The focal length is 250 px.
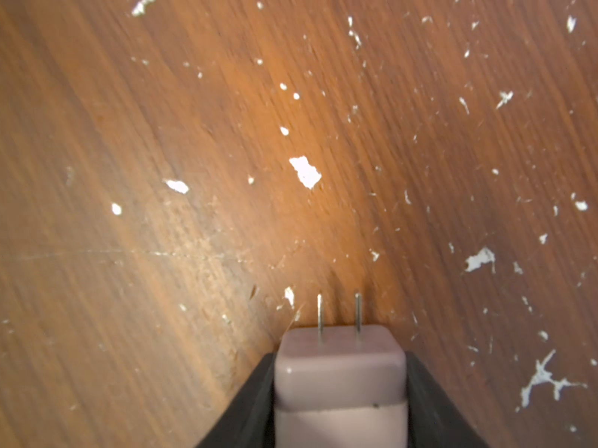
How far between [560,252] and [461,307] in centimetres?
5.4

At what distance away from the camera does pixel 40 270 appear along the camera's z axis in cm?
10.3

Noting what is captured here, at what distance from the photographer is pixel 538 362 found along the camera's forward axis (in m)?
0.100

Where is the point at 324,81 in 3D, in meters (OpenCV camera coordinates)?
(0.012, -0.057, 0.107)

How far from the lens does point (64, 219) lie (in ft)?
0.341

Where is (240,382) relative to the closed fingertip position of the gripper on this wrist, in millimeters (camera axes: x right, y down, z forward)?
(-33, 7, 7)

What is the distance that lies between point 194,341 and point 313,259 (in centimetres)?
5.4

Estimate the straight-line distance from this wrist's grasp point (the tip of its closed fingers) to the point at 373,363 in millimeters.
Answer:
28

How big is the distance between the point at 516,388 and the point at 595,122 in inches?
4.90

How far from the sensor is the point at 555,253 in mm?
103

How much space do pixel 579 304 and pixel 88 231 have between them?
0.210 metres

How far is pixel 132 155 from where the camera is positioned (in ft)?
0.344

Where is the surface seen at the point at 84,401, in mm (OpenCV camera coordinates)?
(-77, 60, 101)

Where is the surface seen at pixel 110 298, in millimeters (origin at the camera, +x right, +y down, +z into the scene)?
(-70, 26, 103)

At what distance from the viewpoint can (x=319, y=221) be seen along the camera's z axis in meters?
0.104

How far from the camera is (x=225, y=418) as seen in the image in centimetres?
7.0

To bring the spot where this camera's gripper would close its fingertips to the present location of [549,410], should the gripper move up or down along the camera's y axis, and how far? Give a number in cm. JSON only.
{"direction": "down", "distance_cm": 2.7}

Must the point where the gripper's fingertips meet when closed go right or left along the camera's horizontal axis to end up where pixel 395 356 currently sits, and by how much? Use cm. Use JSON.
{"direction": "right", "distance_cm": 1.8}

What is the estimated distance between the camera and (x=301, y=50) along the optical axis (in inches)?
4.25

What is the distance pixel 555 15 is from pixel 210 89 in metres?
0.168

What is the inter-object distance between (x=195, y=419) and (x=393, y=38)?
0.169 metres

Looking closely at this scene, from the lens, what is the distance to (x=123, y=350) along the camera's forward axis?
102 millimetres
